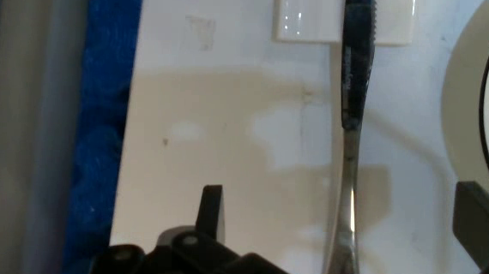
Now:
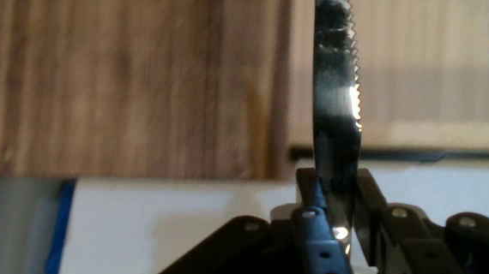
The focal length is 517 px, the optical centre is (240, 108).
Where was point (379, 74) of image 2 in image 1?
out of view
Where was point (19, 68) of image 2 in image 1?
out of view
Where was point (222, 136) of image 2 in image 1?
out of view
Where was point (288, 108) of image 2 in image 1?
out of view
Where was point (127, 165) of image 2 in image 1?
out of view
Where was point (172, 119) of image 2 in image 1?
out of view
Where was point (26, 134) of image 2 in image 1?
out of view
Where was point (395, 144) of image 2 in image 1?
out of view
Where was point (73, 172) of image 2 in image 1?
out of view
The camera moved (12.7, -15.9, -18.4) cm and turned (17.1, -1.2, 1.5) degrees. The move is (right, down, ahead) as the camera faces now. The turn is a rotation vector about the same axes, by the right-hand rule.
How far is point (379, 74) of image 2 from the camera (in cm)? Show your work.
Same point in image 1: out of view, so can't triangulate
Estimated depth ≈ 46.2 cm
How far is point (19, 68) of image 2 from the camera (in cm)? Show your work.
Same point in image 1: out of view, so can't triangulate
Estimated depth ≈ 40.4 cm
